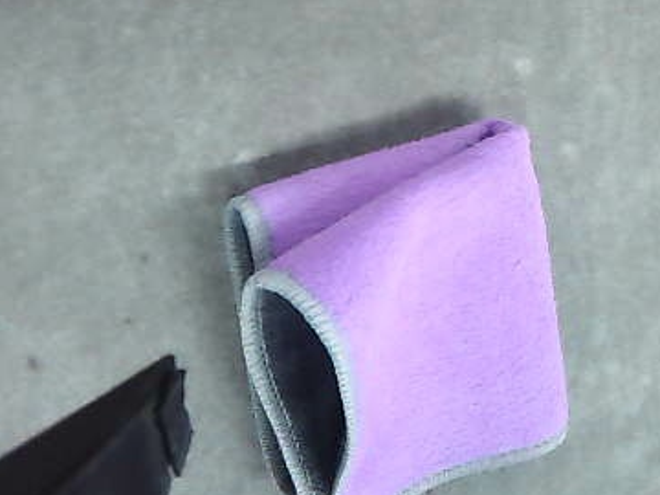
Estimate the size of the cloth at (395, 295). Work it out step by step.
Physical span ≈ 12.6 cm
Endpoints: (367, 154), (433, 485)
Span in the image = √((433 - 367)² + (485 - 154)²) = 338 px
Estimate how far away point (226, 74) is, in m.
0.28
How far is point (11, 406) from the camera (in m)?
0.25
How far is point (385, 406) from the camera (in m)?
0.27
